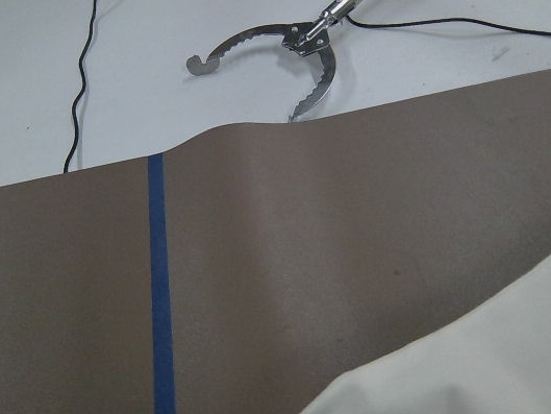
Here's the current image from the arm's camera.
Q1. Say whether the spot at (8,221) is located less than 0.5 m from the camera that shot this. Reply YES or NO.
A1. YES

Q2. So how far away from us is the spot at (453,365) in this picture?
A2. 0.198 m

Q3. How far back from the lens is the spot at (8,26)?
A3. 0.624 m

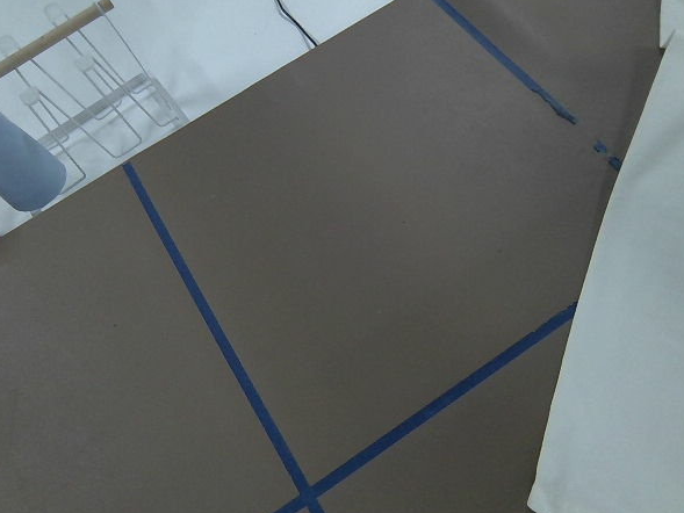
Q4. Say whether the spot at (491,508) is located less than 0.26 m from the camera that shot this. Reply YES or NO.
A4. NO

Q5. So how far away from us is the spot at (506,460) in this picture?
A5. 0.426 m

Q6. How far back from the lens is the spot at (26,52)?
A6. 0.602 m

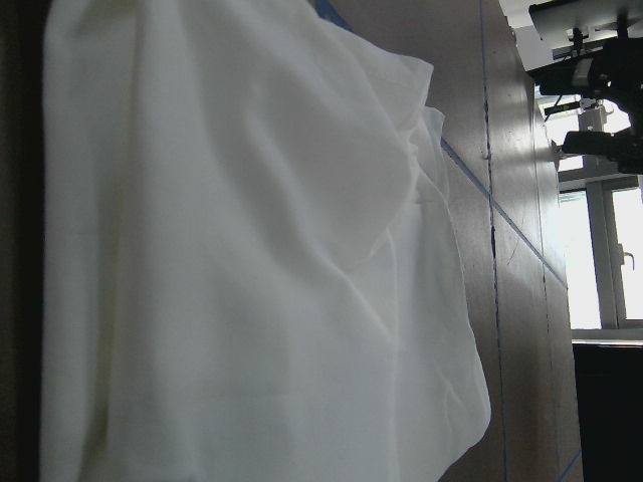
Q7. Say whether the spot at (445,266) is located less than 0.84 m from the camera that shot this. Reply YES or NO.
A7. YES

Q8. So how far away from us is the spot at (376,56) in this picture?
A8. 0.293 m

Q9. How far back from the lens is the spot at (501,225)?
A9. 0.586 m

